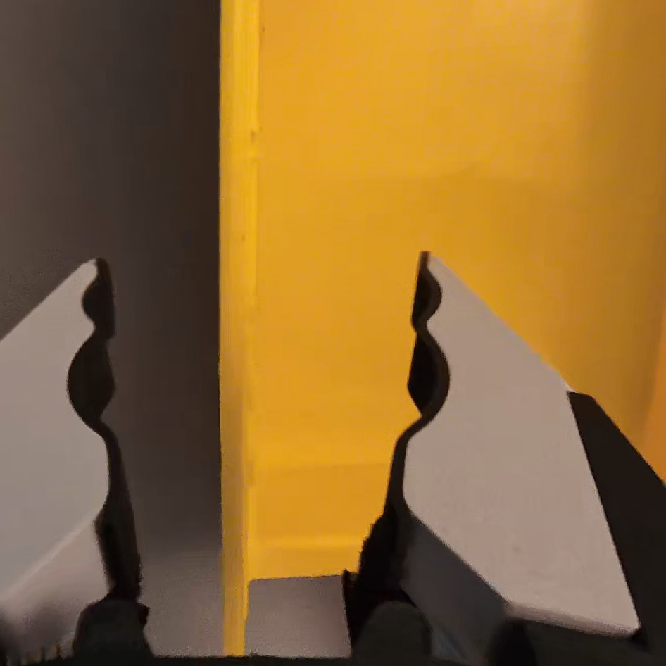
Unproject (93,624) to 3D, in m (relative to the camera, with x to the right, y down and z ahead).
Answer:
(-0.025, 0.030, 0.058)

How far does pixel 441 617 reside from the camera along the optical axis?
7.3cm

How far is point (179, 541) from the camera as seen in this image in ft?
0.81

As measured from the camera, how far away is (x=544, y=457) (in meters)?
0.08

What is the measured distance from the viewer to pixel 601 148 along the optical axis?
0.25 metres

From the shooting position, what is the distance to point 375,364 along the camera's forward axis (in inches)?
9.70

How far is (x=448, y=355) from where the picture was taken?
10.1cm

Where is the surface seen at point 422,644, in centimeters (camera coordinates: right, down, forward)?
(0.8, 3.1, 6.0)

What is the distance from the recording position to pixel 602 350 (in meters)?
0.27

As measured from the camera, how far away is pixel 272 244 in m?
0.22

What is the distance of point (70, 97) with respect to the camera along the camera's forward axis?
7.69 inches
